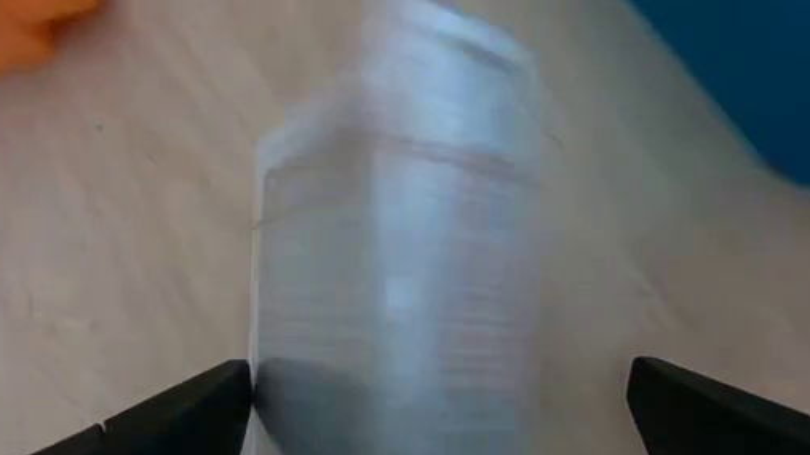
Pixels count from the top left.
lateral correction for the white packet near x=275, y=383:
left
